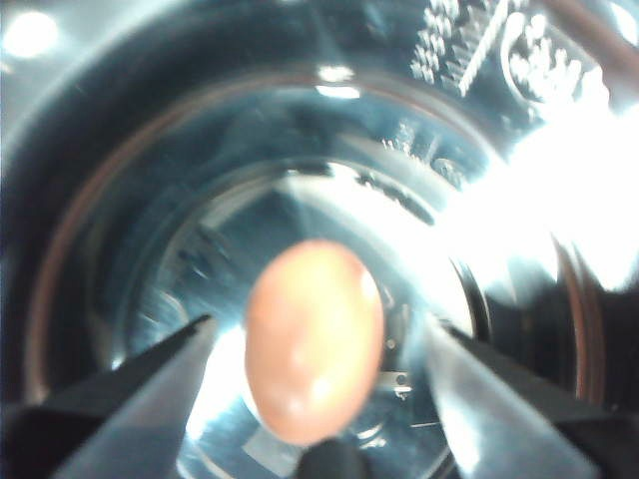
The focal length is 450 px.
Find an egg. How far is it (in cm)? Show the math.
Location: (314, 309)
Endpoints: (247, 340), (382, 343)
Apparent span = sqrt((382 - 247)^2 + (343 - 340)^2) = 135 px
True span ≈ 3.7 cm
Distance = focal length * true span / apparent span = 450 * 3.7 / 135 = 12.3 cm
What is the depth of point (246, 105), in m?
0.14
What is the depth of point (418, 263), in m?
0.15
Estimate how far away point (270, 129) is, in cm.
14.8
